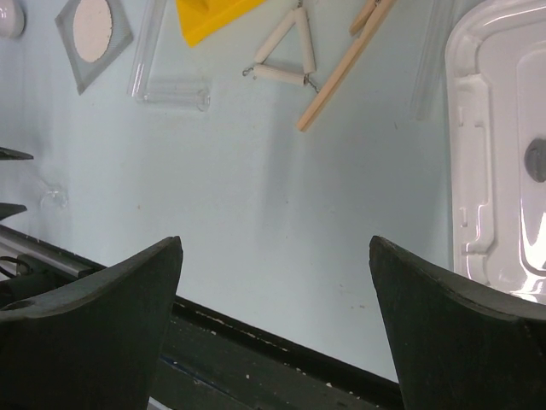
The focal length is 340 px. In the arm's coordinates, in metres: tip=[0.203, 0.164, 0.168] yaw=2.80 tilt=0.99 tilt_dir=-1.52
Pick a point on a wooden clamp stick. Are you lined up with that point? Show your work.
Wooden clamp stick: at (378, 16)
Spot straight below the gripper: (366, 225)
Gap right in the image ≈ 0.015 m
Gap up in the image ≈ 0.164 m
Image right, in the arm's axes = (cos(yaw), sin(yaw)) = (cos(2.80), sin(2.80)) = (-0.942, 0.335)
Image up, in the arm's axes = (-sin(yaw), cos(yaw)) = (-0.335, -0.942)
Move = gap right · image right + gap up · image up = 0.015 · (-0.942, 0.335) + 0.164 · (-0.335, -0.942) = (-0.069, -0.149) m
Target = tip + move = (0.203, 0.164) + (-0.069, -0.149) = (0.134, 0.015) m
Distance to move = √((-0.069)² + (-0.149)²) = 0.164 m
Lined up (within 0.02 m)? 0.164 ≥ 0.02, so no
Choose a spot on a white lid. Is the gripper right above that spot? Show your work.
White lid: at (496, 53)
Spot straight below the gripper: (366, 225)
Gap right in the image ≈ 0.093 m
Gap up in the image ≈ 0.121 m
Image right, in the arm's axes = (cos(yaw), sin(yaw)) = (cos(2.80), sin(2.80)) = (-0.942, 0.335)
Image up, in the arm's axes = (-sin(yaw), cos(yaw)) = (-0.335, -0.942)
Move = gap right · image right + gap up · image up = 0.093 · (-0.942, 0.335) + 0.121 · (-0.335, -0.942) = (-0.128, -0.083) m
Target = tip + move = (0.203, 0.164) + (-0.128, -0.083) = (0.075, 0.081) m
Distance to move = √((-0.128)² + (-0.083)²) = 0.153 m
Lined up (within 0.02 m)? 0.153 ≥ 0.02, so no
